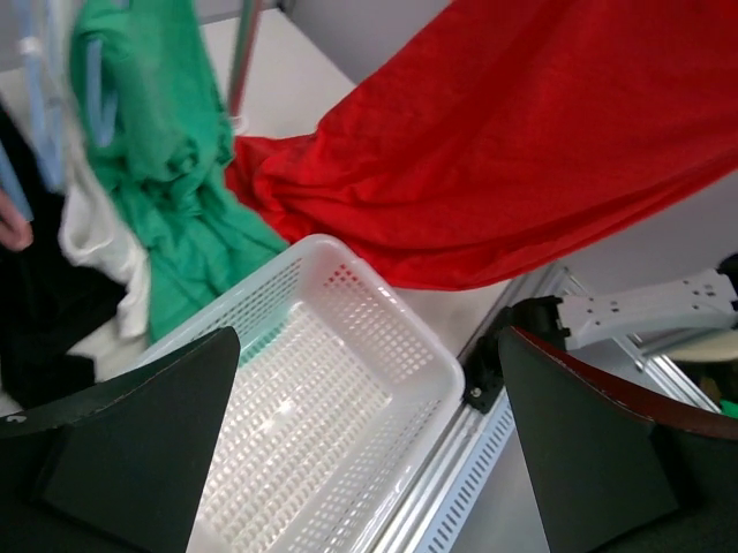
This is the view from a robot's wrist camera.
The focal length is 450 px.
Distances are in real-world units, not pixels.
**Question:** Point (617,43) to point (108,480), how far? No need to be exact.
**Answer:** 50 centimetres

**Question:** Could you estimate how far point (281,487) is from the camera? No need to be exact.
**Answer:** Roughly 50 centimetres from the viewpoint.

**Question:** I want the one farther from the camera, point (248,103) or point (495,523).
**Answer:** Probably point (248,103).

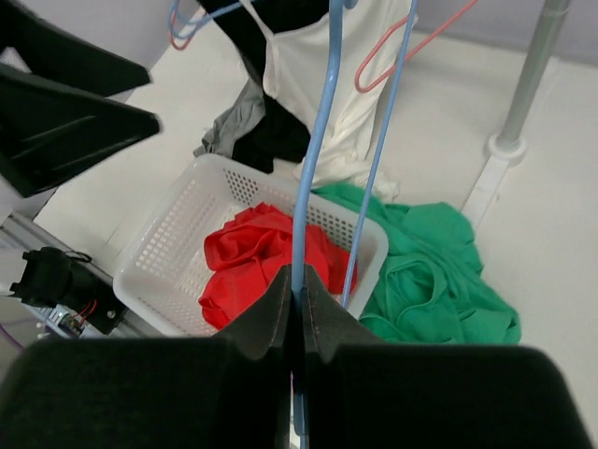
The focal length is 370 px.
**Question:** Point (222,238) to point (278,436), how far? No need to be exact.
**Answer:** 45 centimetres

**Question:** Could you estimate how far point (222,238) is from the camera? No need to be exact.
**Answer:** Roughly 51 centimetres from the viewpoint.

**Question:** I want the one farther from the camera, point (43,322) or point (411,267).
**Answer:** Probably point (43,322).

